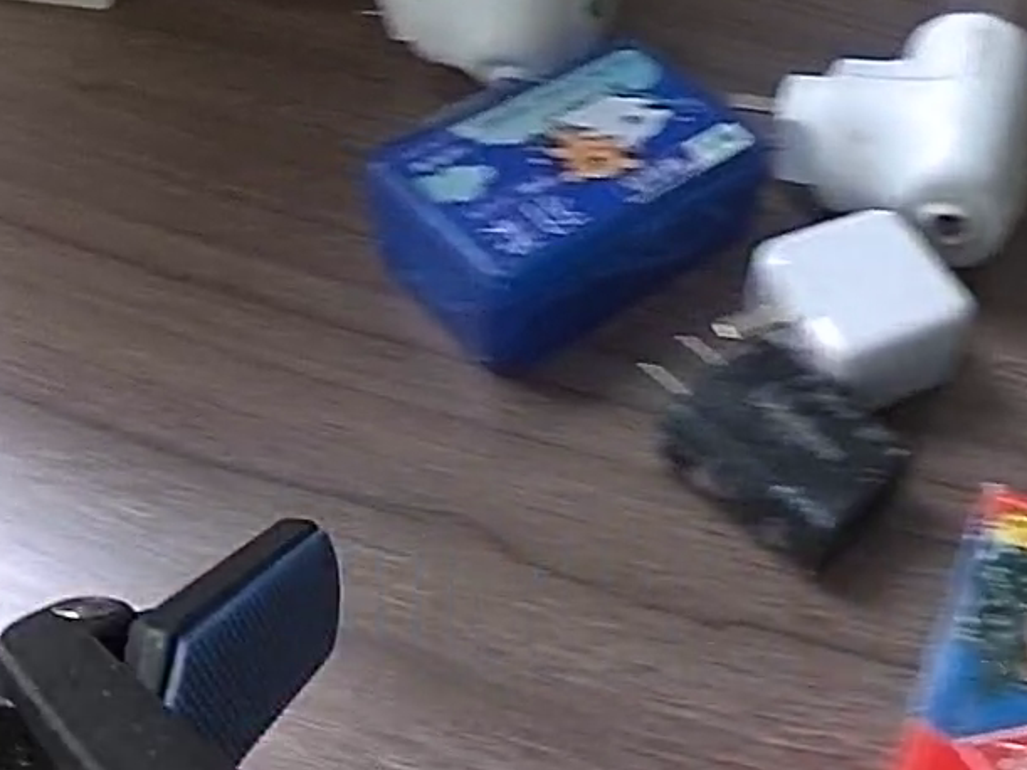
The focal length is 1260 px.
**Question:** If the black charger at (784, 454) slides right in the image, does the sideways gap between it and the colourful card pack at (1014, 698) get smaller?
**Answer:** Yes

**Question:** If the photo is flipped horizontally, on which side of the colourful card pack at (1014, 698) would the black charger at (784, 454) appear: right or left?
**Answer:** Right

